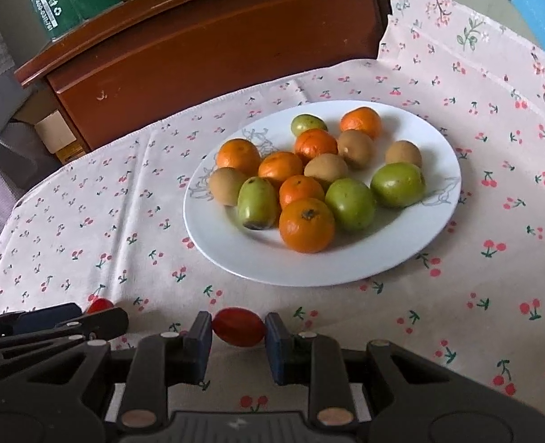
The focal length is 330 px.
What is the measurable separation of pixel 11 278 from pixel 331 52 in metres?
0.449

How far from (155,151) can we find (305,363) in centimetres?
31.6

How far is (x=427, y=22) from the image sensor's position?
0.268 m

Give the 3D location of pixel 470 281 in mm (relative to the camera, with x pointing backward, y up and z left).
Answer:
(-155, -30, -107)

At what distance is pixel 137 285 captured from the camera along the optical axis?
0.217 meters

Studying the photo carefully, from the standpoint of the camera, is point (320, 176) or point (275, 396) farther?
point (320, 176)

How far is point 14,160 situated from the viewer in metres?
0.472

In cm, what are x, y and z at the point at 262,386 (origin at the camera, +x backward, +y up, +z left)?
(-14.7, -7.9, 0.4)

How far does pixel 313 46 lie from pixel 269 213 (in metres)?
0.267

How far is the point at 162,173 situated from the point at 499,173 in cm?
29.8

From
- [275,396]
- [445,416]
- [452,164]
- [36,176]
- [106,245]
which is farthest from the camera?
[36,176]

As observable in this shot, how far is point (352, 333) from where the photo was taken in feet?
0.509

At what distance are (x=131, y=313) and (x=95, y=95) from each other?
12.02 inches

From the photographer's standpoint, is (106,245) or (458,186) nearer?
(458,186)

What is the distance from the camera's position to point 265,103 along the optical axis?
362 mm

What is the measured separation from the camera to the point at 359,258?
6.90 inches

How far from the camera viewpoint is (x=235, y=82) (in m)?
0.387

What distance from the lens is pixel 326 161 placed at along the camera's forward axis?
21.7cm

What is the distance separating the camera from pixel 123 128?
402mm

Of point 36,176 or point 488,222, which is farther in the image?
point 36,176

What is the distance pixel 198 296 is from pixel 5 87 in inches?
24.92

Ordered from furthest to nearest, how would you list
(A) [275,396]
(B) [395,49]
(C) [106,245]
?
1. (B) [395,49]
2. (C) [106,245]
3. (A) [275,396]

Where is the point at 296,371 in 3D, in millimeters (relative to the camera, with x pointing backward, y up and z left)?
(-92, -44, -8)
